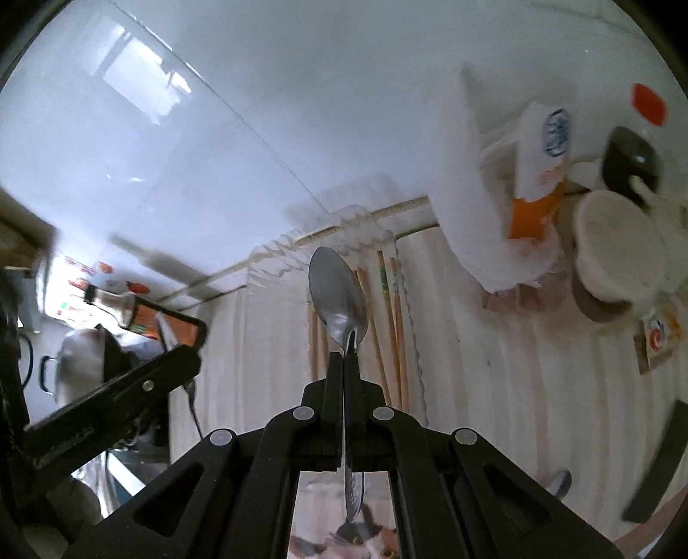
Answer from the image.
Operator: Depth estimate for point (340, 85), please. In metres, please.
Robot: Somewhere near 0.151 m.
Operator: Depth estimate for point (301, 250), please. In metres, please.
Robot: Somewhere near 0.334 m.
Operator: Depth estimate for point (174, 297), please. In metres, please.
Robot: Somewhere near 0.454 m.
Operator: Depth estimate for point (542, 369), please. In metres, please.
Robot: Somewhere near 0.201 m.
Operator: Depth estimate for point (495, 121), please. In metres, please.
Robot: Somewhere near 0.154 m.
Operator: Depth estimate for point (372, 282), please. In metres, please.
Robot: Somewhere near 0.315 m.
